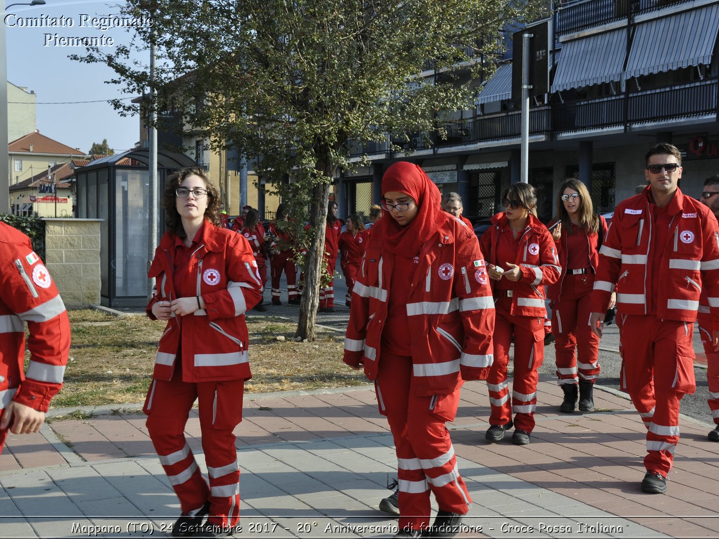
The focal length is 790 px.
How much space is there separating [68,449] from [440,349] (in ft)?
10.7

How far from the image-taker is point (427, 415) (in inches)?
162

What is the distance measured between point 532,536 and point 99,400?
464 centimetres

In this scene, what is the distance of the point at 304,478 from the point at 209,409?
4.30ft

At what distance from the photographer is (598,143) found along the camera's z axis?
106 ft

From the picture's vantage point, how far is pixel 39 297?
10.3 feet

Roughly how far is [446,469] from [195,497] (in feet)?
4.56

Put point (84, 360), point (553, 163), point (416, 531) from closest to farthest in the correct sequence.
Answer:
point (416, 531), point (84, 360), point (553, 163)

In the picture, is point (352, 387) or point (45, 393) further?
point (352, 387)

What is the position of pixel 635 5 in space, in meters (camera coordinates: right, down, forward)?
(10.28, -9.85, 29.58)

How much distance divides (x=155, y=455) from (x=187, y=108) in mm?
6731

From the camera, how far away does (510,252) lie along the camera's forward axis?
6473 millimetres

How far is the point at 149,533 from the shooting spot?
14.3ft

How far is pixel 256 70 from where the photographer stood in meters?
10.1

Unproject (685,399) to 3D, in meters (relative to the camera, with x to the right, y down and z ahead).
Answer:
(3.32, 1.32, 8.10)

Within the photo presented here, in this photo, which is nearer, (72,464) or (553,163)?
(72,464)

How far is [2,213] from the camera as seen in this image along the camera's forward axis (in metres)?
13.2

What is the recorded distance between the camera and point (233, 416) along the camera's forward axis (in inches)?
168

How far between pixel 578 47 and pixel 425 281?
30.5 metres

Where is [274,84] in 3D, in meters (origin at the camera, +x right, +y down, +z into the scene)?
(-1.06, -2.30, 9.81)

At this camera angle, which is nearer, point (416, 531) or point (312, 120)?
point (416, 531)

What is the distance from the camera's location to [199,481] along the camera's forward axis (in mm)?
4378

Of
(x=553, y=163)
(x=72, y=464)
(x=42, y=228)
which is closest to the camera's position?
(x=72, y=464)
